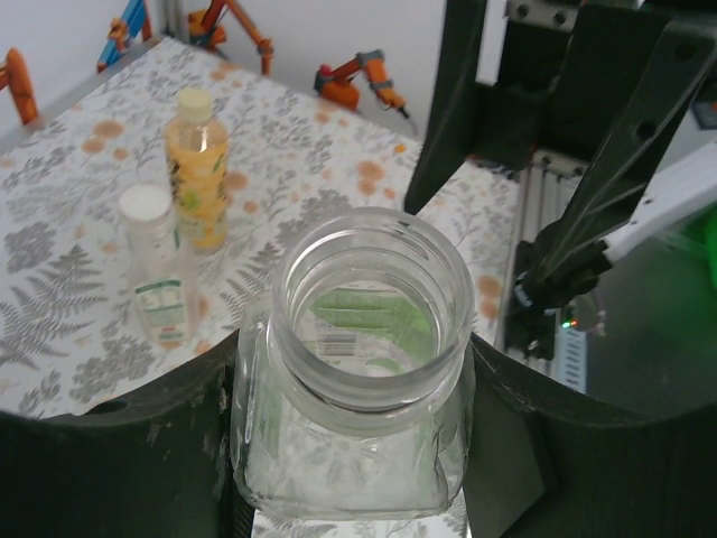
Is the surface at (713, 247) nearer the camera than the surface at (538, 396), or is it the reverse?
the surface at (538, 396)
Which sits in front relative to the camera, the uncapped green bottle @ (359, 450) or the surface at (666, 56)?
the uncapped green bottle @ (359, 450)
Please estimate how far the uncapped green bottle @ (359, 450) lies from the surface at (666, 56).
19.9 centimetres
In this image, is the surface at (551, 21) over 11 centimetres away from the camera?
yep
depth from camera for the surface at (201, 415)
8.2 centimetres
